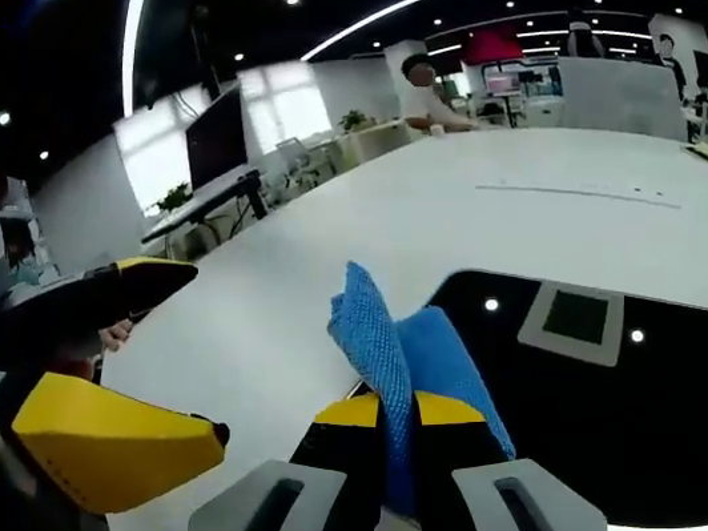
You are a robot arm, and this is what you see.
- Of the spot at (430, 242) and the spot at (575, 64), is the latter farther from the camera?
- yes
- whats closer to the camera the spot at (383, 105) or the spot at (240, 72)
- the spot at (240, 72)
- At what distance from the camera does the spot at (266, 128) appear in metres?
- around 4.11 m
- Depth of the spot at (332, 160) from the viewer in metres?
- around 3.95 m
